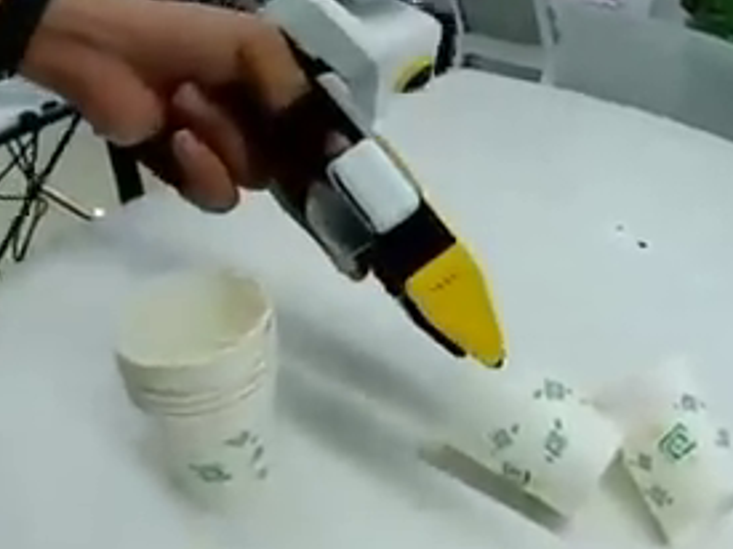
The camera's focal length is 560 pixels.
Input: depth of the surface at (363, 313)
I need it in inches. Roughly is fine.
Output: 17 inches
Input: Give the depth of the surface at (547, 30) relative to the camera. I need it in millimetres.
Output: 1656 millimetres
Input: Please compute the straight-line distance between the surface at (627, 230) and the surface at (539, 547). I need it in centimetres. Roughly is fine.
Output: 39 centimetres
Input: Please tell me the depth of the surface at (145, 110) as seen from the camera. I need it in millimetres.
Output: 221 millimetres
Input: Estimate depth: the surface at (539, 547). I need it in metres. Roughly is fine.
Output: 0.25 metres
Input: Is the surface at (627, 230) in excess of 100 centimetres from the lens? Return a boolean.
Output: false
